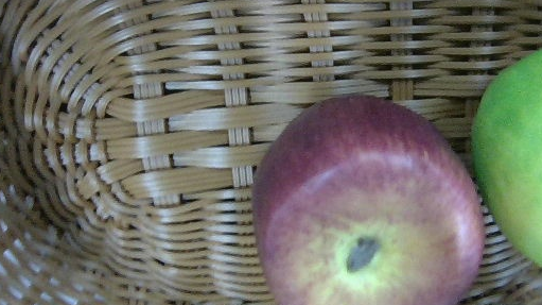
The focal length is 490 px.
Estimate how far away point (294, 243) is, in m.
0.141
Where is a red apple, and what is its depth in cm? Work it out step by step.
Position in the image: (368, 219)
Opposite edges: (257, 241), (478, 199)
Size in pixels = sqrt((478 - 257)**2 + (241 - 199)**2) = 225 px
Physical size ~ 6.7 cm
Distance from the camera = focal length * physical size / size in pixels = 490 * 6.7 / 225 = 14.6 cm
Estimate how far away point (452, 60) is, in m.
0.195
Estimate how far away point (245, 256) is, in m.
0.216
